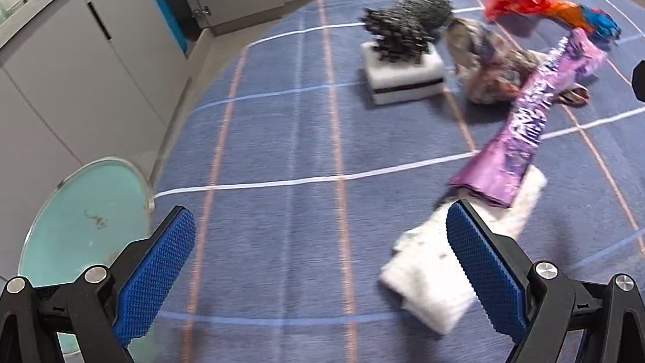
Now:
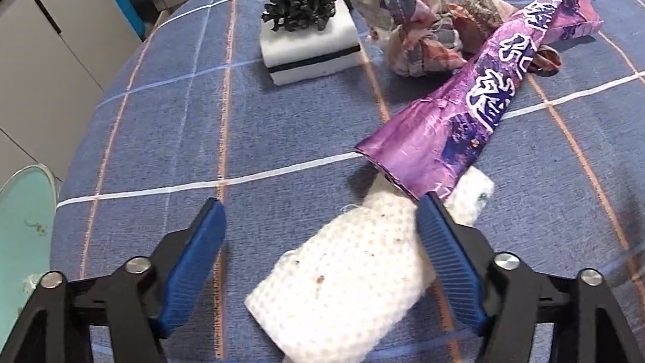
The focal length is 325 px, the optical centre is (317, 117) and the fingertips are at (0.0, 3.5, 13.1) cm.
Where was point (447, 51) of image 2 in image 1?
[511, 86]
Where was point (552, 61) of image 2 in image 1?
[582, 96]
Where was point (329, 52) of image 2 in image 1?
[423, 81]
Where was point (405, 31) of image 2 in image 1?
[485, 70]
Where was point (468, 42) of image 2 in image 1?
[522, 80]
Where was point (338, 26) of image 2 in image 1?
[431, 61]
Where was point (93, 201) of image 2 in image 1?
[208, 191]
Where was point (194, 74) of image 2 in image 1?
[299, 90]
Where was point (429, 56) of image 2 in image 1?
[500, 89]
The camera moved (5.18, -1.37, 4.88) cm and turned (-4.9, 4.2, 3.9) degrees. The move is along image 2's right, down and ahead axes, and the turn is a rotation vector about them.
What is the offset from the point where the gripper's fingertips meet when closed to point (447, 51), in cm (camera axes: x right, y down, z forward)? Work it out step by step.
Same point in image 1: (511, 86)
Lens distortion: too large to triangulate
Depth by eye ≈ 15.0 cm
Right of the camera ≈ 6.5 cm
Down from the camera ≈ -3.3 cm
From the fingertips = (right, down, depth) − fingertips = (6.5, -3.3, 15.0) − (0.0, 3.5, 13.1) = (6.5, -6.8, 1.9) cm
Between the fingers? no
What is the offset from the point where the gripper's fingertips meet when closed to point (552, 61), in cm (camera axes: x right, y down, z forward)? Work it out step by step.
Same point in image 1: (582, 96)
Lens distortion: too large to triangulate
Depth by eye ≈ 15.4 cm
Right of the camera ≈ 14.0 cm
Down from the camera ≈ -3.4 cm
From the fingertips = (right, down, depth) − fingertips = (14.0, -3.4, 15.4) − (0.0, 3.5, 13.1) = (14.0, -6.9, 2.3) cm
Between the fingers? no
